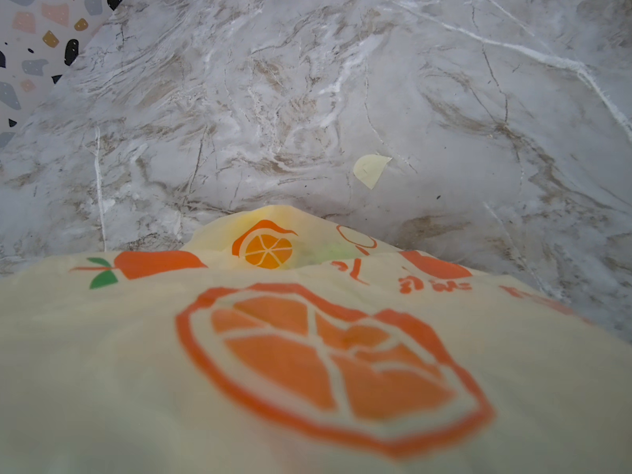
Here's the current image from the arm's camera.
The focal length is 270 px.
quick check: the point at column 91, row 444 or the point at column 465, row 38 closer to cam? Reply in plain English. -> Of the point at column 91, row 444 and the point at column 465, row 38, the lower depth value goes to the point at column 91, row 444.
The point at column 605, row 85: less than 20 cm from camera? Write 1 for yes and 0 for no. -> 0
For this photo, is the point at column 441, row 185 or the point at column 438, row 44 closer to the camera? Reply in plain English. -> Comparing the point at column 441, row 185 with the point at column 438, row 44, the nearer to the camera is the point at column 441, row 185.
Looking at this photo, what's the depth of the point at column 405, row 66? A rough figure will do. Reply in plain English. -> Measured from the camera, the point at column 405, row 66 is 31 cm away.
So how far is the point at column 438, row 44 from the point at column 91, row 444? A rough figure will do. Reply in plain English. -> Straight-line distance, the point at column 438, row 44 to the point at column 91, row 444: 41 cm.
